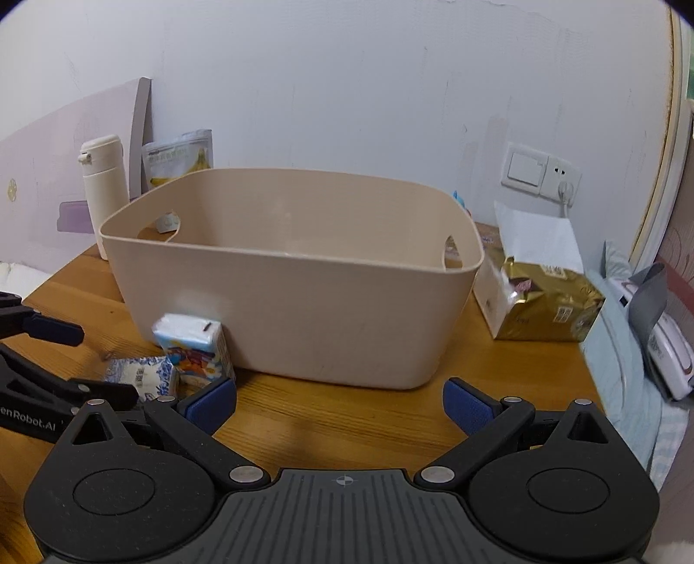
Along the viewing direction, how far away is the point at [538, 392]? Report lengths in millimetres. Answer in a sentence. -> From the viewpoint of this photo, the point at [538, 392] is 253 millimetres away.
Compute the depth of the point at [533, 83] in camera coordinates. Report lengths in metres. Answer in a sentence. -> In this image, the depth of the point at [533, 83] is roughly 0.418 metres.
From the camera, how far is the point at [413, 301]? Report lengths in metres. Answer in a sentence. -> The distance from the camera to the point at [413, 301] is 0.182 metres.
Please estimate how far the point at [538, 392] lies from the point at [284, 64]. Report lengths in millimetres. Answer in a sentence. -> The vector from the point at [538, 392] to the point at [284, 64] has a length of 661 millimetres.
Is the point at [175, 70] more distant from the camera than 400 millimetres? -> Yes.
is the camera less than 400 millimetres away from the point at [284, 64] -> No.
